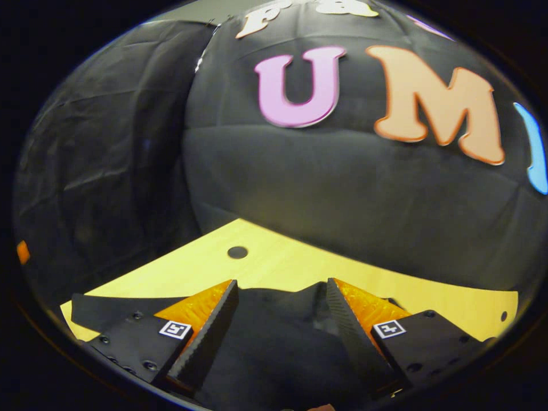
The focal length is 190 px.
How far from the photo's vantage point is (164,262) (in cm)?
35.4

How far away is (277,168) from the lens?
1.869 ft

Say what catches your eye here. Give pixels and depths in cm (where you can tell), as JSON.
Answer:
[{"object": "yellow wooden table", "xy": [285, 265], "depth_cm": 39.3}, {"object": "black garment", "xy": [268, 348]}]

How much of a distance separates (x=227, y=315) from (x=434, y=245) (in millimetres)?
521

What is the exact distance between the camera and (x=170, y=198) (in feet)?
3.071

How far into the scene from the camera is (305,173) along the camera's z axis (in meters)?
0.521

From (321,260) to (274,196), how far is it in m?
0.283

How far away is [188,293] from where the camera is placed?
27.8 cm

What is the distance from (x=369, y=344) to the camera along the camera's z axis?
0.051 m

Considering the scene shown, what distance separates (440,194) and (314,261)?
0.367 m

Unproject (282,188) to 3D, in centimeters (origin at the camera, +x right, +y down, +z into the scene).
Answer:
(2.6, -6.2, 57.9)

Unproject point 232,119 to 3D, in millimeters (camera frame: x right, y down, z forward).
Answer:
(-154, -370, 627)

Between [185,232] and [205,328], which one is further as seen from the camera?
[185,232]

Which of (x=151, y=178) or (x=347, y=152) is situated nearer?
(x=347, y=152)

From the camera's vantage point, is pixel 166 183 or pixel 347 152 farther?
pixel 166 183

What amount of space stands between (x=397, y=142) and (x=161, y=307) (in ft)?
2.009

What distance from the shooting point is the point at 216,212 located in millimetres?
825

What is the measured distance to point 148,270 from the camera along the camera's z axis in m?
0.319
